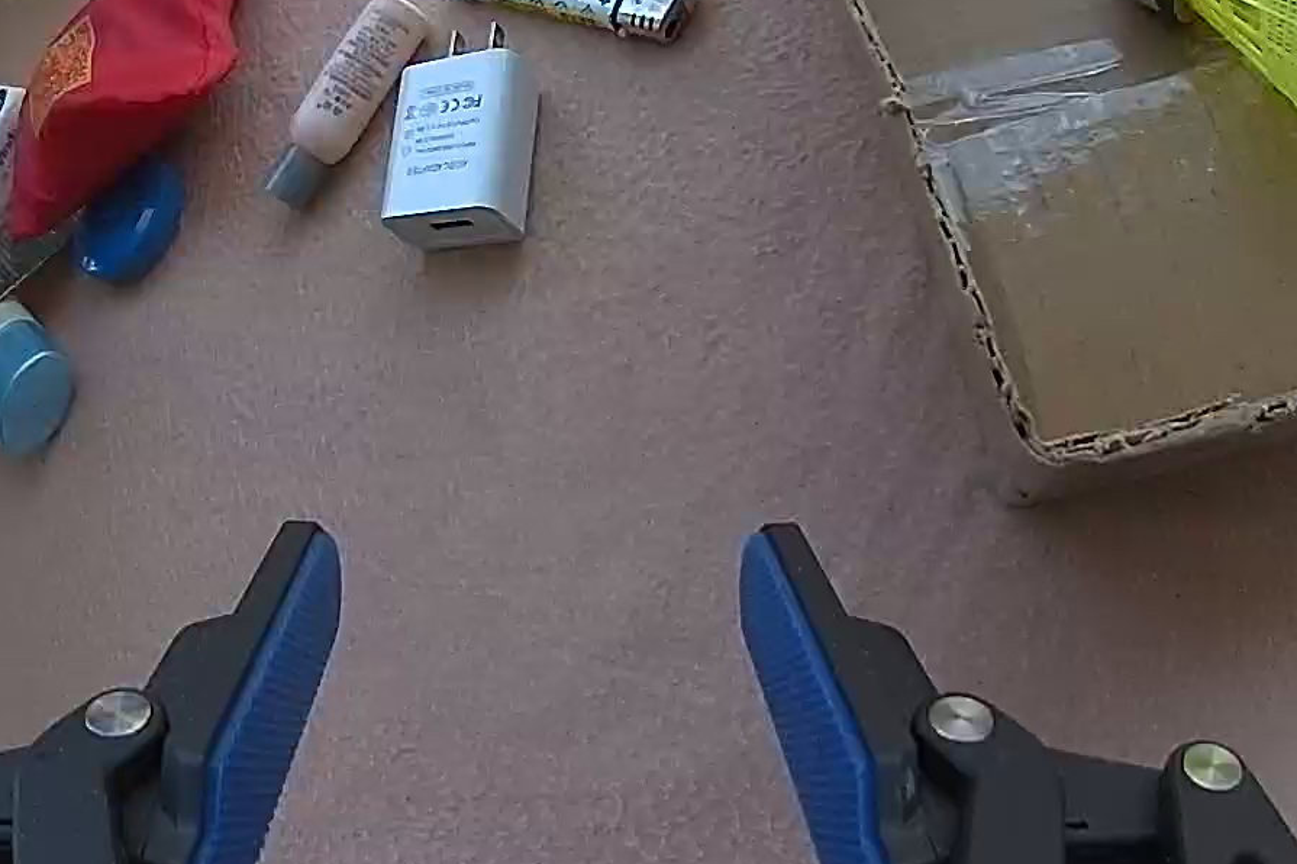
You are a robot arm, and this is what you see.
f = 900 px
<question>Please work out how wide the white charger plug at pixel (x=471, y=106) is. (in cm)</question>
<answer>4 cm</answer>
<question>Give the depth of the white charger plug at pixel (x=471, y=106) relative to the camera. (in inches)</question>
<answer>9 in</answer>
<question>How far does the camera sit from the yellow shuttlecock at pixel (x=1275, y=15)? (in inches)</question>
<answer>5 in</answer>
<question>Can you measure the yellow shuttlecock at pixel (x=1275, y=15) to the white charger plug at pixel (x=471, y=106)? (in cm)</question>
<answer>19 cm</answer>
